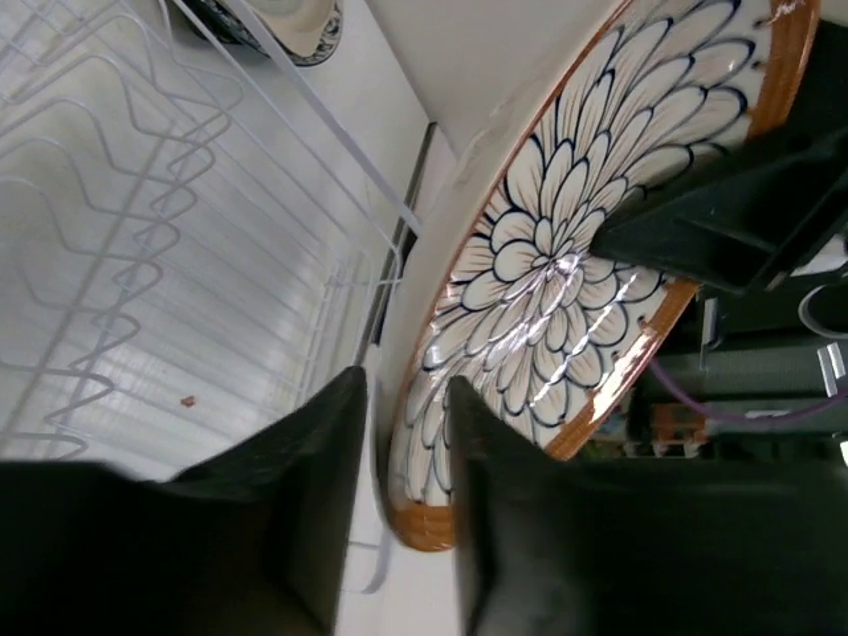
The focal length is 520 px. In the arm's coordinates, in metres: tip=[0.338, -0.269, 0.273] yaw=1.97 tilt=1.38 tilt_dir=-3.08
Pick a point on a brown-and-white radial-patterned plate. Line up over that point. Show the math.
Brown-and-white radial-patterned plate: pixel (551, 327)
Going straight down, the gripper lands at: (0, 424)
Gap right in the image ≈ 0.077 m
Gap up in the image ≈ 0.034 m
Image right, in the arm's axes = (cos(yaw), sin(yaw)) = (cos(1.97), sin(1.97)) = (-0.389, 0.921)
Image up, in the arm's axes = (-sin(yaw), cos(yaw)) = (-0.921, -0.389)
Move = gap right × image right + gap up × image up = 0.077 × (-0.389, 0.921) + 0.034 × (-0.921, -0.389) = (-0.061, 0.058) m
New position = tip + move = (0.338, -0.269) + (-0.061, 0.058) = (0.277, -0.211) m
Distance to move = √((-0.061)² + 0.058²) = 0.084 m
Lined up before the move (within 0.02 m)? 0.084 ≥ 0.02, so no
